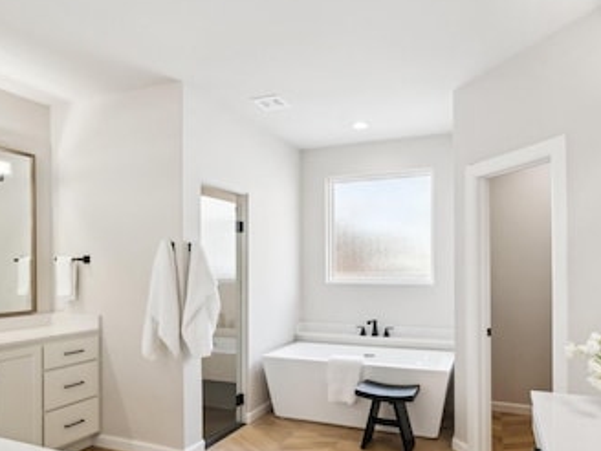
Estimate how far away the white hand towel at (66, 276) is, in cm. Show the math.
Endpoints: (65, 255), (65, 302)
Actual size: about 34.7 cm
Size in the image = 302 - 255 = 47 px
Focal length: about 430 px
Distance = focal length * actual size / size in the image = 430 * 34.7 / 47 = 317.5 cm
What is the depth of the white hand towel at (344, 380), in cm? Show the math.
Endpoints: (344, 355), (344, 404)
Actual size: about 39.2 cm
Size in the image = 404 - 355 = 49 px
Distance = focal length * actual size / size in the image = 430 * 39.2 / 49 = 344.0 cm
